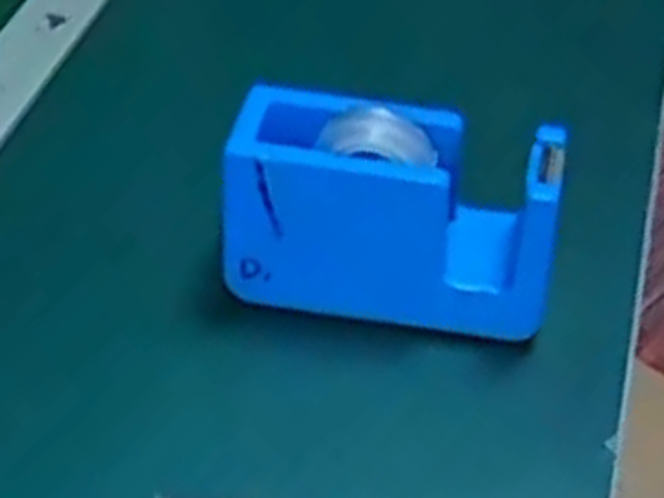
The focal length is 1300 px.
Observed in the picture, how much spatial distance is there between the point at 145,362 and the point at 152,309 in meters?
0.02

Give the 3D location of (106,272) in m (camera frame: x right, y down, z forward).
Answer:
(-0.094, 0.010, 0.550)

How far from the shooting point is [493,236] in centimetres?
52.4

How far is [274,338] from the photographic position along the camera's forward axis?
1.729 ft

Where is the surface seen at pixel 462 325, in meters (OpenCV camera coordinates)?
(0.053, 0.031, 0.521)

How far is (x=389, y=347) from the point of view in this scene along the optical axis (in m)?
0.53

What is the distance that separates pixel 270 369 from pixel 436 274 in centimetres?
7.8

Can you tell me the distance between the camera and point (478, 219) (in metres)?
0.53

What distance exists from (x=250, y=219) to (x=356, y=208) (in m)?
0.04

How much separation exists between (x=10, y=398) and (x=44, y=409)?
0.01 metres

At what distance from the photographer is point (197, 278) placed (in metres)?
0.54

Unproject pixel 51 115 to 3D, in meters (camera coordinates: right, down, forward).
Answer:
(-0.135, -0.065, 0.634)

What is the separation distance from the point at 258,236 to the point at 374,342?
0.07m

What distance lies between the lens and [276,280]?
52.1cm

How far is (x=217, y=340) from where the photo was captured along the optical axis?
524 mm

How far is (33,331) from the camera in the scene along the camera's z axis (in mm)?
532

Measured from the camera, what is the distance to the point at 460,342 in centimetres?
52.7

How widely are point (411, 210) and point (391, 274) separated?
3.3 cm
